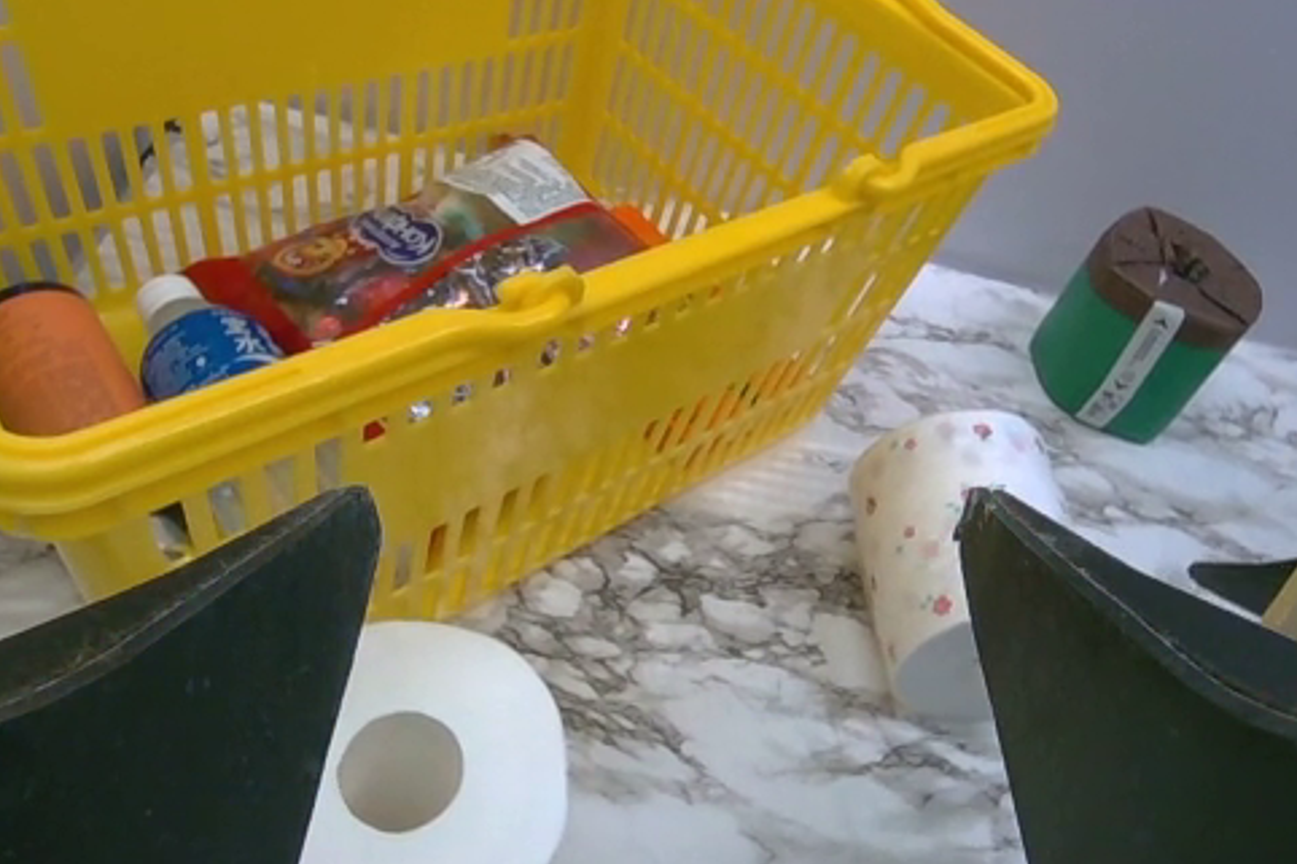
**If you stood in front of the camera looking at it, would the white paper towel roll at (x=437, y=824) be on your right?**
Yes.

**Scanning the photo from the right edge inward, does the small bottle at (x=203, y=345) show up later than the green roll at (x=1161, y=300)?**
Yes.

**Scanning the photo from top to bottom, do you reach the white paper towel roll at (x=437, y=824) after the green roll at (x=1161, y=300)?**
Yes.

**Would sliding the white paper towel roll at (x=437, y=824) a little rightward in the image bring it nearer to the small bottle at (x=203, y=345)?**
No.

**If the camera panned left, would the green roll at (x=1161, y=300)'s distance from the centre of the view grow?**
Yes.

**Moving at the same steady speed straight from the camera, which could the gripper reach first, the green roll at (x=1161, y=300) or the white paper towel roll at (x=437, y=824)?**
The white paper towel roll.

